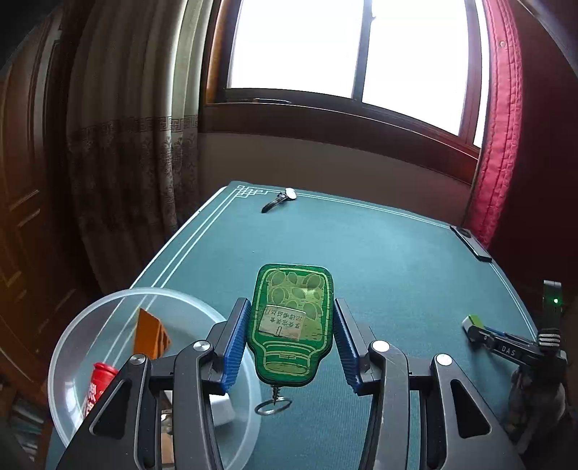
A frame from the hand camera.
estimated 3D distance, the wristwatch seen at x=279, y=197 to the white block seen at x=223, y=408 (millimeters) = 424
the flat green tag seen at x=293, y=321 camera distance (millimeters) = 100
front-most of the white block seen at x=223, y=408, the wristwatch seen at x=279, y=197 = white block
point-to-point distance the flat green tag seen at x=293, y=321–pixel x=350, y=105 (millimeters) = 809
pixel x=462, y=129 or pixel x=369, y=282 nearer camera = pixel x=369, y=282
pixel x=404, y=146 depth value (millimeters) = 630
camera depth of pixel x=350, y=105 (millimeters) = 666
